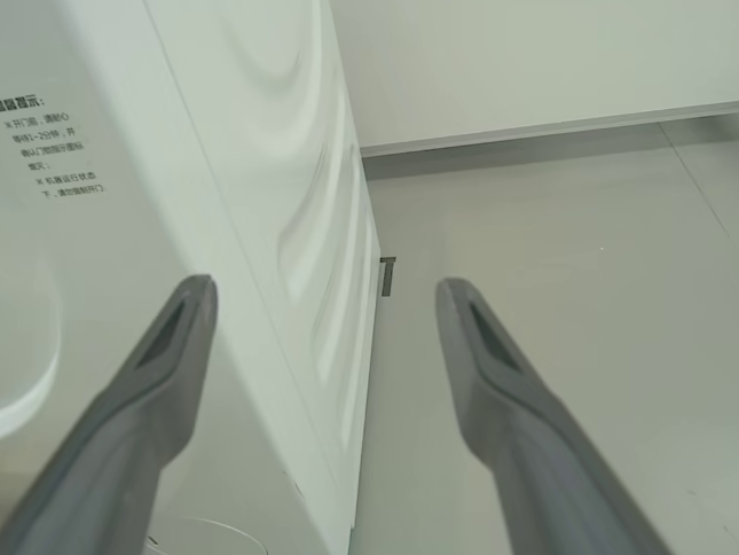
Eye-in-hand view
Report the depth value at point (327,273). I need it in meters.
0.463 meters from the camera.
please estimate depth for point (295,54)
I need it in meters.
Approximately 0.410 meters.
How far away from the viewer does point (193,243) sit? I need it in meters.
The camera is 0.238 meters from point (193,243).
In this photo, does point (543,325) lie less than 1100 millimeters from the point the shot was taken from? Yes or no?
yes
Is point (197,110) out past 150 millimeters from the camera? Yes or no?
yes
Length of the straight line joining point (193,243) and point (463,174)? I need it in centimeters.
Close to 71.1 centimeters.
